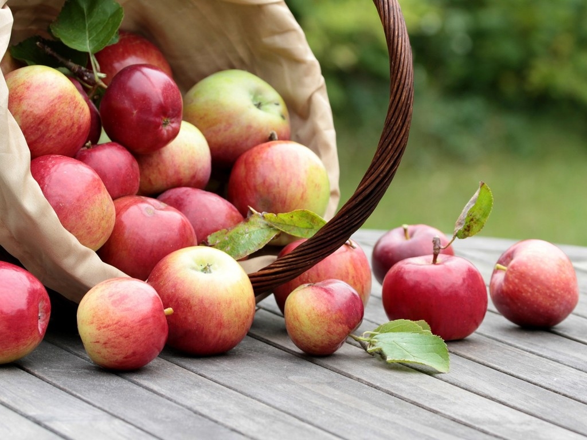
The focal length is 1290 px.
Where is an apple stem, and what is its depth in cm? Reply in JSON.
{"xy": [74, 68], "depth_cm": 91.8}
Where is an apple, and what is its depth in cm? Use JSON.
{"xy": [204, 299], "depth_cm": 81.2}
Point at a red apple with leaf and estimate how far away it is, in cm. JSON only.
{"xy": [442, 282], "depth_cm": 86.5}
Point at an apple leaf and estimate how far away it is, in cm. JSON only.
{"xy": [407, 344], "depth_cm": 81.2}
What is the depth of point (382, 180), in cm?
81.7
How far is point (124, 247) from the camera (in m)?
0.855
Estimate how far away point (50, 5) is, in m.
0.948
